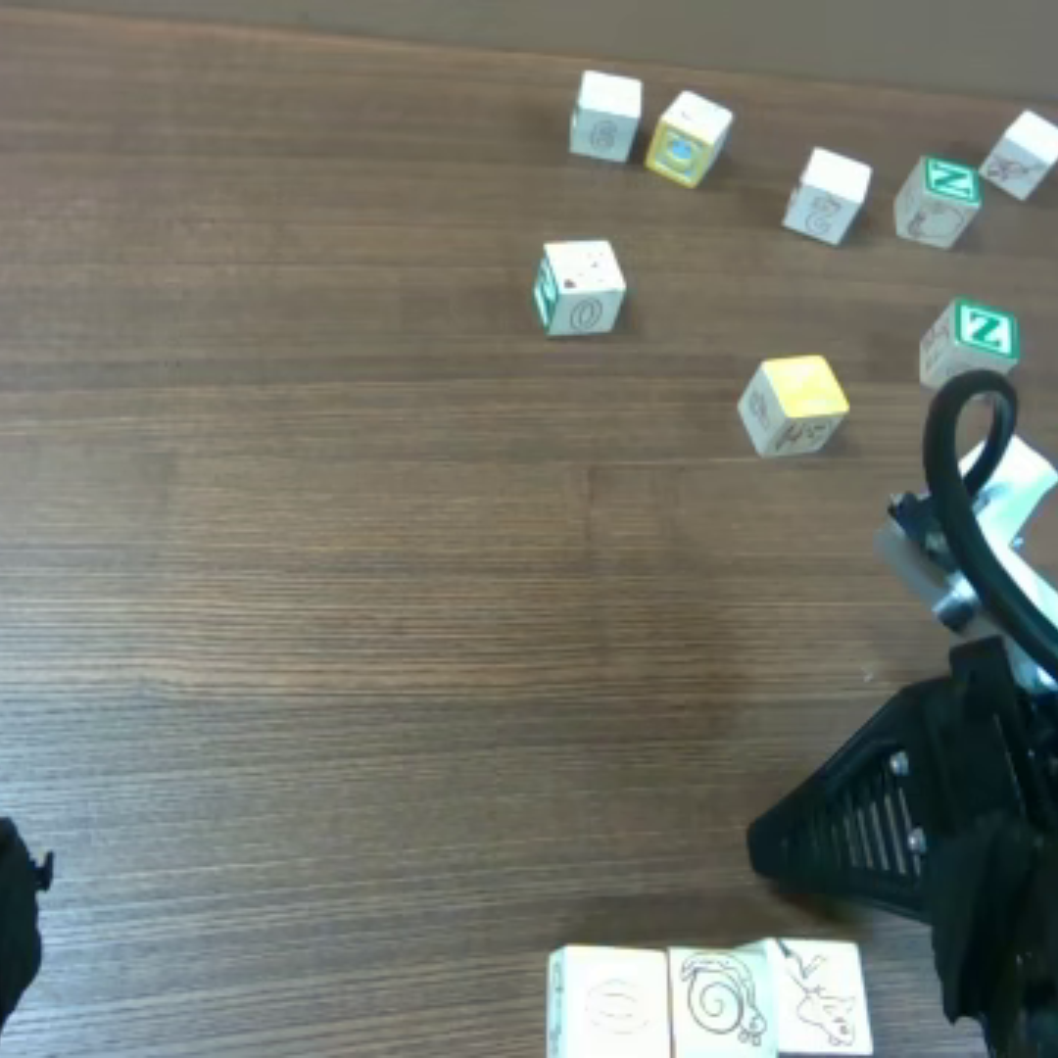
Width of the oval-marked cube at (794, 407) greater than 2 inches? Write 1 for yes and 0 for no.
0

